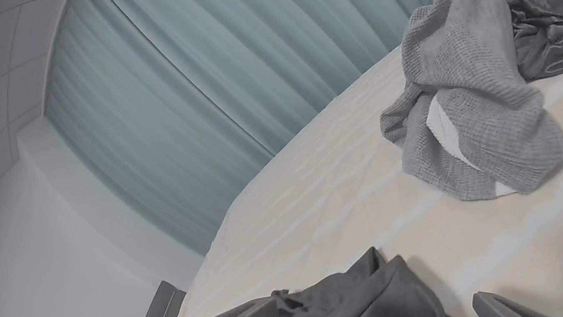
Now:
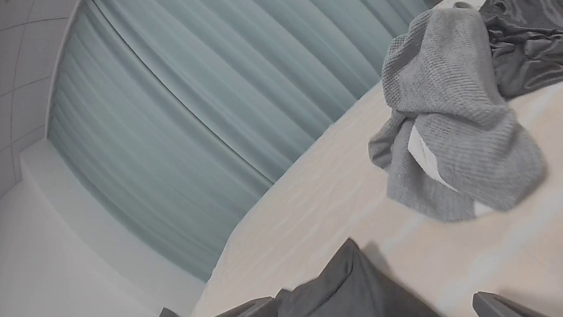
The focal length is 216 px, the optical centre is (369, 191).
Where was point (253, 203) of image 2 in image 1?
[252, 176]
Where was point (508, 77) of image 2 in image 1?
[529, 59]
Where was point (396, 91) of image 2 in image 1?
[416, 62]
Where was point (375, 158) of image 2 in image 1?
[387, 131]
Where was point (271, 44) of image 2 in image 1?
[275, 13]
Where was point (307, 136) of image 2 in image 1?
[309, 107]
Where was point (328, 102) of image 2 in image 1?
[332, 74]
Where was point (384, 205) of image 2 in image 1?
[396, 180]
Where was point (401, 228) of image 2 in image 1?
[415, 204]
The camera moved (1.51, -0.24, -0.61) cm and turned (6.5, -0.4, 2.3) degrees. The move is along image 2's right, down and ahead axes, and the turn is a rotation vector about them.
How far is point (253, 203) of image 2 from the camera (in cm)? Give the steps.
Match in image 1: (252, 176)
Lens distortion: too large to triangulate
Depth by eye ~ 150.2 cm
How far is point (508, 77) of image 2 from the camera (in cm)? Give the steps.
Match in image 1: (529, 59)
Lens distortion: too large to triangulate
Depth by eye ~ 18.7 cm
